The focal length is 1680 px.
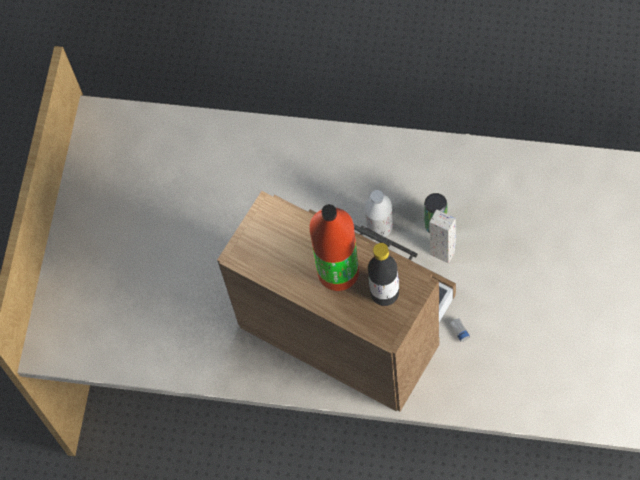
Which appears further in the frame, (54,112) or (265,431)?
(265,431)

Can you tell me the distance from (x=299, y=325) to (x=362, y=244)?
23.8 cm

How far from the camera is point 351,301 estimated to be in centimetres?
350.8

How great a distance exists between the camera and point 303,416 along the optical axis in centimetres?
454.4

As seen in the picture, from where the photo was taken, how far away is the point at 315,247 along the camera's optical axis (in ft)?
10.978

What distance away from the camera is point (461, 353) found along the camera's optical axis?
3.871 metres

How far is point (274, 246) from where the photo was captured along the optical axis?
3.569m

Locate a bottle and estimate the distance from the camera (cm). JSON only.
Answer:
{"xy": [379, 213], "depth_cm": 388.0}

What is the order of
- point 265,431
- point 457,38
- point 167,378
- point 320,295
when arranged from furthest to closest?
point 457,38 → point 265,431 → point 167,378 → point 320,295

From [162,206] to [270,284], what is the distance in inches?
24.62

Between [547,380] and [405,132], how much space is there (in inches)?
28.06

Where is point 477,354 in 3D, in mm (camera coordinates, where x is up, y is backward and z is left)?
(-263, -3867, -362)

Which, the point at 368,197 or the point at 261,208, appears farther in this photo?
the point at 368,197

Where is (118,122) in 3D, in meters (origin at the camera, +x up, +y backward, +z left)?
(0.291, -4.167, 0.499)

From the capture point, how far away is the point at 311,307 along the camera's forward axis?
350.9 centimetres

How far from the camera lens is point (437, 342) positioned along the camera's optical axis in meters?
3.844

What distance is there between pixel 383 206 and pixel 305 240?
1.178 ft

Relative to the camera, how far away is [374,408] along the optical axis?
3.833m
